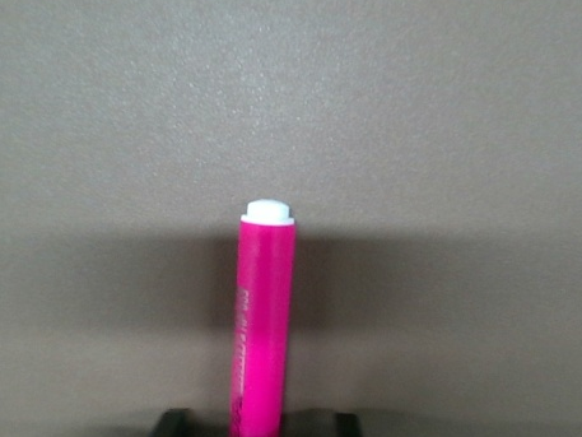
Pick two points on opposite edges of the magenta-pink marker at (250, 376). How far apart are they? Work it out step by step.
True span ≈ 1.5 cm
Endpoints: (231, 376), (283, 378)
Span in the image = √((283 - 231)² + (378 - 376)²) = 52 px
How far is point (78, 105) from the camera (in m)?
0.134
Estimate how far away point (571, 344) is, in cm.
14.9
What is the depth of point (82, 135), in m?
0.136
